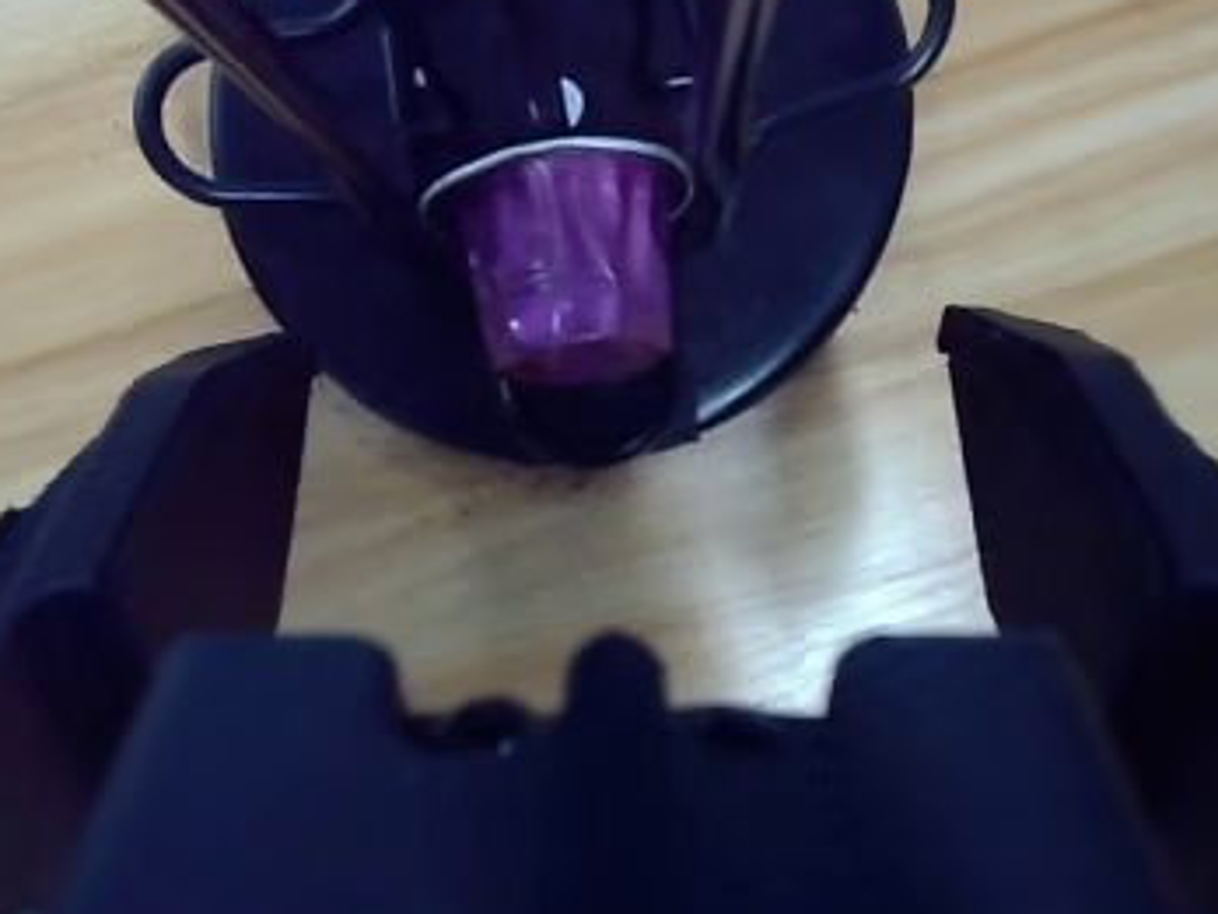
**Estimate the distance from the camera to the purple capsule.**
around 5.1 inches

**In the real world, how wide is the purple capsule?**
around 1.0 inches

